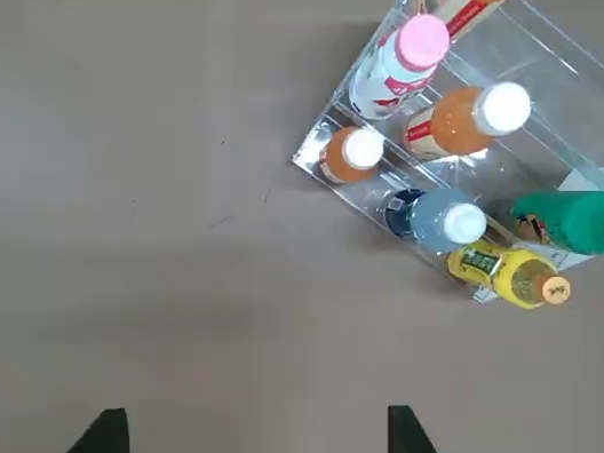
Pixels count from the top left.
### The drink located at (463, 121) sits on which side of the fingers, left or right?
right

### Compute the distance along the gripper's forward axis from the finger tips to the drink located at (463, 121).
about 24.2 centimeters

